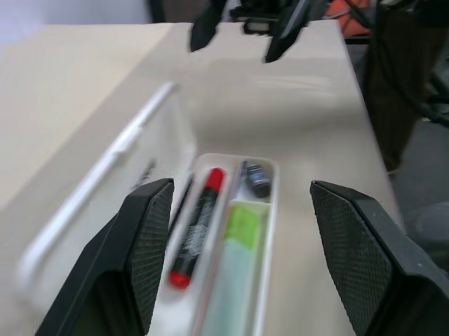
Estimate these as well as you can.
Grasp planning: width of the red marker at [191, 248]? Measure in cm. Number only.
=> 1.7
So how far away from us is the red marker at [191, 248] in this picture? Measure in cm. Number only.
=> 22.5
